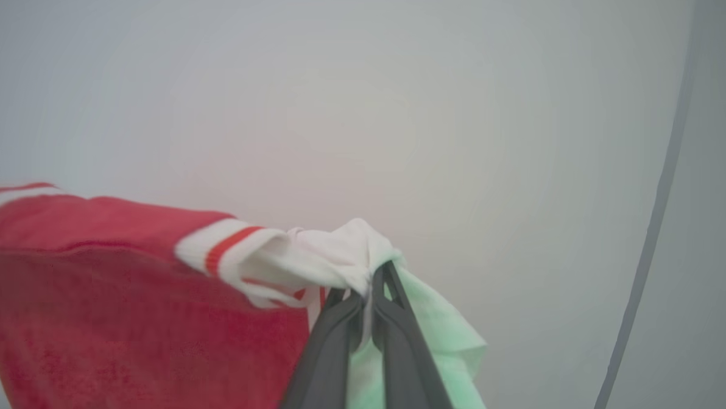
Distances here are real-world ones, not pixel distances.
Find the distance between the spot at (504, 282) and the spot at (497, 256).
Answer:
approx 2.4 centimeters
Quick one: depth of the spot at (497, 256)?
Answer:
28.7 centimeters.
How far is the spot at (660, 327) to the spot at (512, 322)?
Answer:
Close to 15.7 centimeters.
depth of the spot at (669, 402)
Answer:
Its depth is about 29.6 centimeters.
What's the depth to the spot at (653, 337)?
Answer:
Roughly 28.8 centimeters from the viewpoint.
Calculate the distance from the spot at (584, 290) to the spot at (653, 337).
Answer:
Somewhere around 10.2 centimeters.
